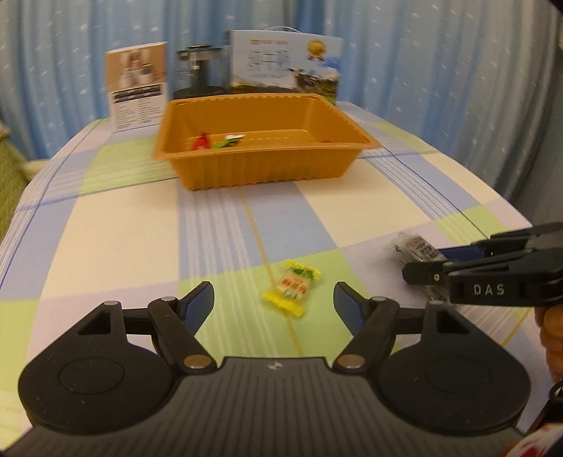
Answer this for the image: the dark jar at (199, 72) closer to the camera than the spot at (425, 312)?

no

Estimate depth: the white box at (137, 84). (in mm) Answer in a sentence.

From where the picture was taken, the white box at (137, 84) is about 446 millimetres away.

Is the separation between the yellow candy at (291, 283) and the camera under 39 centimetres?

yes

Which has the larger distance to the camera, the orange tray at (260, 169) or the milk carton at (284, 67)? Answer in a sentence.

Measured from the camera, the farther of the orange tray at (260, 169) and the milk carton at (284, 67) is the milk carton.

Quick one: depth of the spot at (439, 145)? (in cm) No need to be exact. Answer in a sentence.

The spot at (439, 145) has a depth from the camera of 97 centimetres.

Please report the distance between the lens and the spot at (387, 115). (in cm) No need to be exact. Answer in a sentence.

From where the picture was taken, the spot at (387, 115) is about 85 centimetres away.

